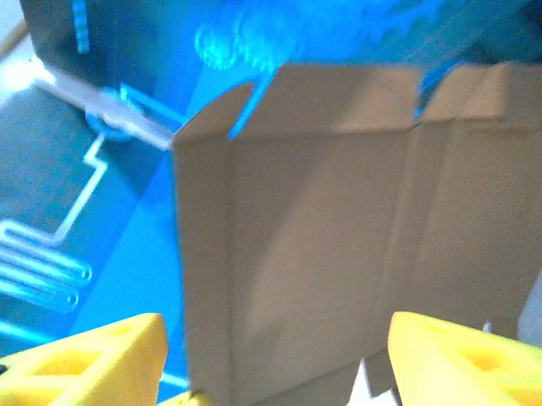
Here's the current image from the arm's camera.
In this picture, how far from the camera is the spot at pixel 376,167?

25.1cm

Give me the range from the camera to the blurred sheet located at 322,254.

26.2cm

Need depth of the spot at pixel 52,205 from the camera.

68.9cm

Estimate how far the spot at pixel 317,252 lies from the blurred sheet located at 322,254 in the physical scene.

0.6cm

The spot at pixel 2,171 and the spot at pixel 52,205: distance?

11.4cm

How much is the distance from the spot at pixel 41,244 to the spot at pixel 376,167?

69.1cm

